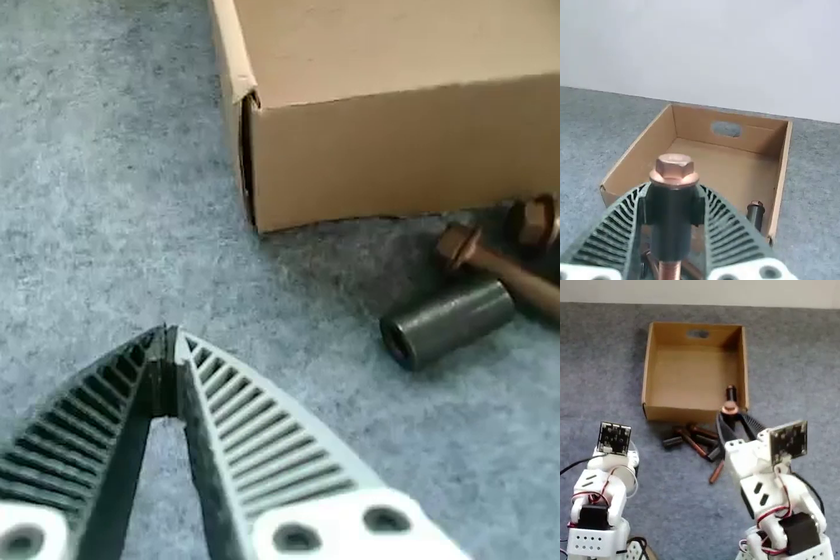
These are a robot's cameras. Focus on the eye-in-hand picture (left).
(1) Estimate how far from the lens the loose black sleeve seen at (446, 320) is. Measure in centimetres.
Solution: 16.1 centimetres
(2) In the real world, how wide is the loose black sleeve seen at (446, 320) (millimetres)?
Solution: 17 millimetres
